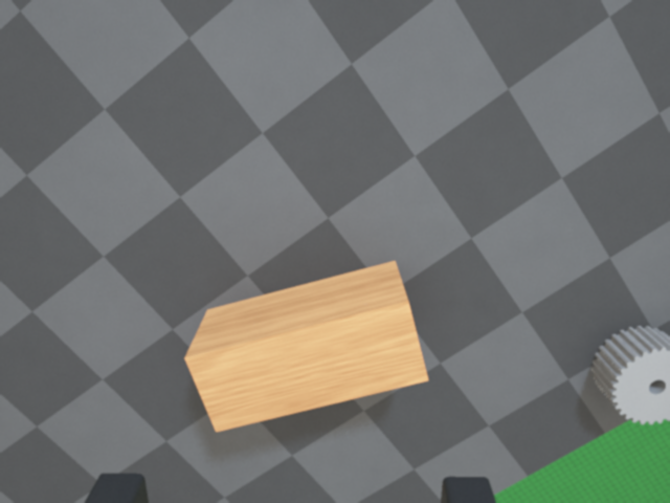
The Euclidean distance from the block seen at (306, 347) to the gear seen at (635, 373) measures 16.7 centimetres.
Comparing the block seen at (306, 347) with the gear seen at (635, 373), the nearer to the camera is the block.
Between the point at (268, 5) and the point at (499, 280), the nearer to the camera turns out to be the point at (268, 5).
